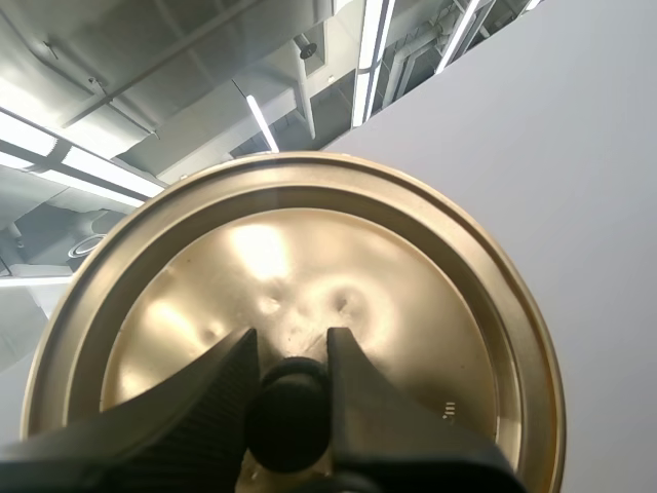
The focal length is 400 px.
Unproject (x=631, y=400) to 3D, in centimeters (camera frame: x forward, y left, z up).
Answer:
(19.5, -14.6, -7.7)

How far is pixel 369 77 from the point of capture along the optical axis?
13.14 inches

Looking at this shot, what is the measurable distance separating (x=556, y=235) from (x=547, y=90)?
7.5 centimetres

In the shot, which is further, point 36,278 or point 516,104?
point 36,278

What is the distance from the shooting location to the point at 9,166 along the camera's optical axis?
0.772 feet

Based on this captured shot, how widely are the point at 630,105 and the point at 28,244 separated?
1.332 ft

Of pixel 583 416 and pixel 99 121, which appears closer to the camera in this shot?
pixel 583 416

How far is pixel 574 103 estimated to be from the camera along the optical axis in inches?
7.97

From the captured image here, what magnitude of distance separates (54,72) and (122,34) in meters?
0.04

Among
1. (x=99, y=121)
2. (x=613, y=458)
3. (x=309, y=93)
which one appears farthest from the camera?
(x=309, y=93)

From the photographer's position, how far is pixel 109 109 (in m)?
0.25

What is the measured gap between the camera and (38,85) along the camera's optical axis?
0.23 m

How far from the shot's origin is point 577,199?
0.654ft

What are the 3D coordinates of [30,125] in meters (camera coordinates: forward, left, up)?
(0.224, 0.173, 0.067)

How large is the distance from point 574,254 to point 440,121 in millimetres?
94

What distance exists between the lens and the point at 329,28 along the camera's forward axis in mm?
291

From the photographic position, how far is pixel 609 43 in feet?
0.67

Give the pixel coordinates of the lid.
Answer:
[411, 298]
